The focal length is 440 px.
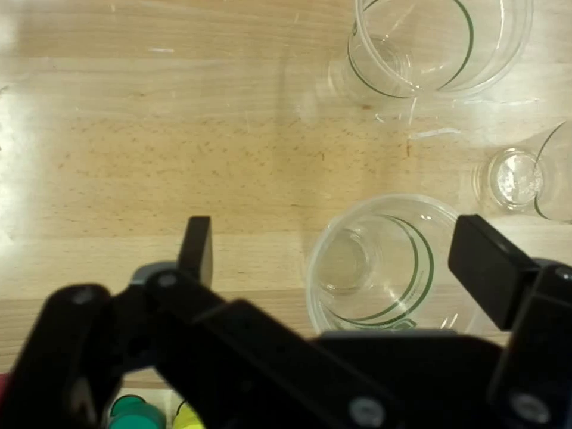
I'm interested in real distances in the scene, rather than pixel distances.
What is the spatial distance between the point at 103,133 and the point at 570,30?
37.0cm

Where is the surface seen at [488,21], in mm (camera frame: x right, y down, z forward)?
(157, -150, 350)

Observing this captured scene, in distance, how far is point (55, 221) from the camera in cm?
30.2

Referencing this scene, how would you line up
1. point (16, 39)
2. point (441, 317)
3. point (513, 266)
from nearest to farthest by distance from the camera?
point (513, 266), point (16, 39), point (441, 317)

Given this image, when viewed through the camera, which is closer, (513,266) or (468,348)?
(468,348)

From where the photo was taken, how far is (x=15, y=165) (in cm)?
29.8

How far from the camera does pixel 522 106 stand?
13.99 inches

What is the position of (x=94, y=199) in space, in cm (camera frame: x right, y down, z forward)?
(-13.7, -1.0, 30.6)

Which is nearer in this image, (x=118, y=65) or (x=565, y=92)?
(x=118, y=65)

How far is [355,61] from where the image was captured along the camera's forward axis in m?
0.334

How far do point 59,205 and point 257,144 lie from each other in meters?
0.147

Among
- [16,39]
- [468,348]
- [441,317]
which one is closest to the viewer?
[468,348]

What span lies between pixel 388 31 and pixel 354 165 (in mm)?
105

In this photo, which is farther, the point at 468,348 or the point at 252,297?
the point at 252,297

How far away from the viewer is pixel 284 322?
0.328 meters

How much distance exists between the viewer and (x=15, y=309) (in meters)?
0.299

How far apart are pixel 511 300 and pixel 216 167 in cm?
23.0

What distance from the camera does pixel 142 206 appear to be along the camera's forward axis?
0.311 metres

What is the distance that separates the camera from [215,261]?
1.049 feet

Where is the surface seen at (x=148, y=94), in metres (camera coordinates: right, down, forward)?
(-0.100, -0.087, 0.311)

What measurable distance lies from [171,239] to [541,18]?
0.335m

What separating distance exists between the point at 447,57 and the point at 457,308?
0.195 meters

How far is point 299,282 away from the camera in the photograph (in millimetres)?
330
